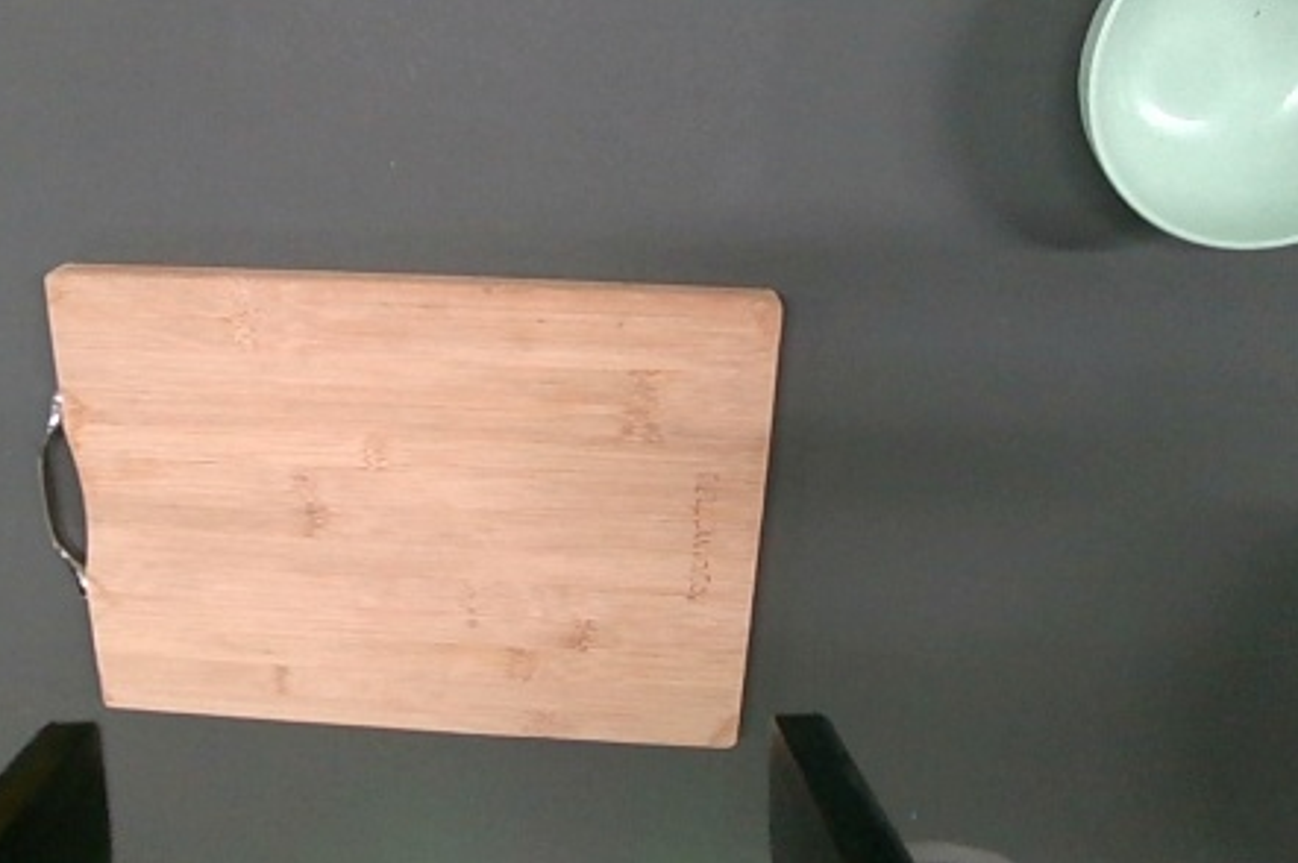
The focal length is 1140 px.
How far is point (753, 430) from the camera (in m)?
0.513
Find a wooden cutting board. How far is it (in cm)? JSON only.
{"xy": [421, 506], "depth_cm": 54.0}
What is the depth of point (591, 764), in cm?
59.7
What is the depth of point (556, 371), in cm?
51.1
